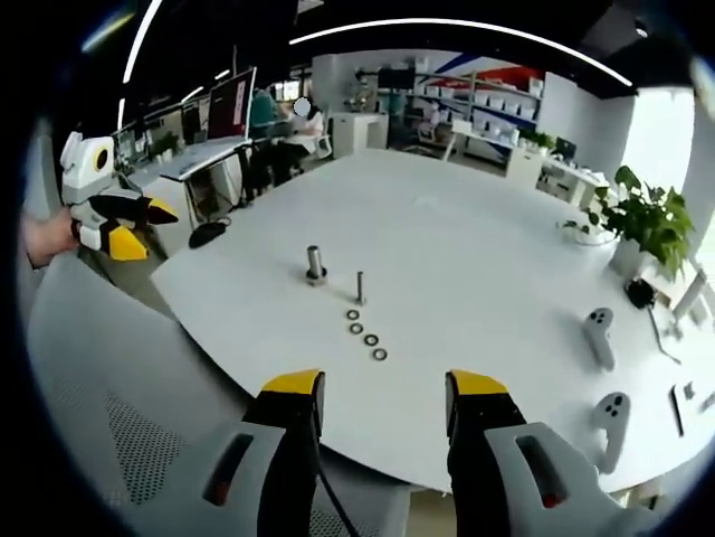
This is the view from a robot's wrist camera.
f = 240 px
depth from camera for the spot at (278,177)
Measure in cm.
204.3 cm
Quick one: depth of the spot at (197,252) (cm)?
44.7 cm
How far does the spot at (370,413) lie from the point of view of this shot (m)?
0.231 m
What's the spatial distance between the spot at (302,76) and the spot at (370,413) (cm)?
670.2 cm
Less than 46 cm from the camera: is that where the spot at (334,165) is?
no
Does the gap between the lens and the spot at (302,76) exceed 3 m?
yes
